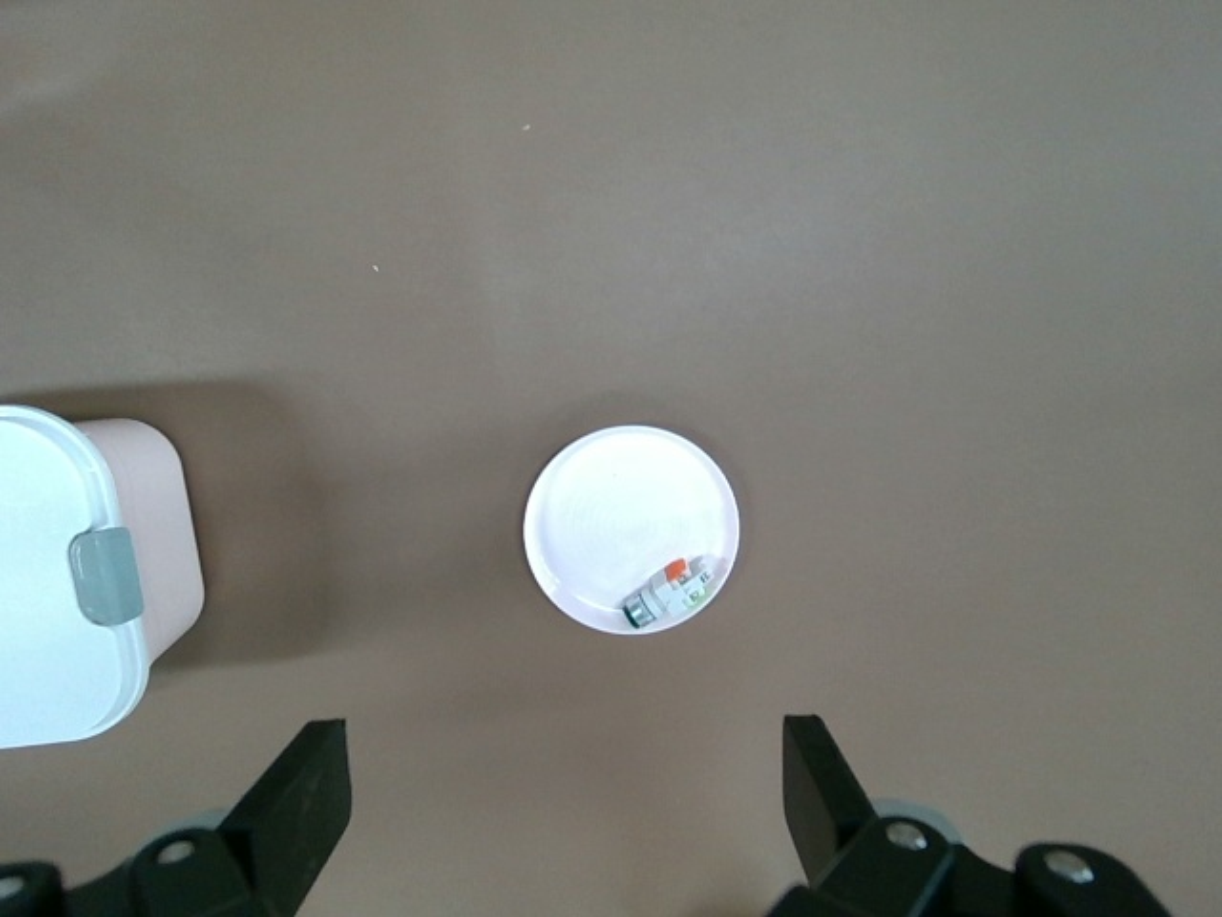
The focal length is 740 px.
Determine whether the white plate at (x=634, y=497) is narrower than 40 centimetres. Reply YES or NO. YES.
the depth at the white plate at (x=634, y=497)? 64.5 centimetres.
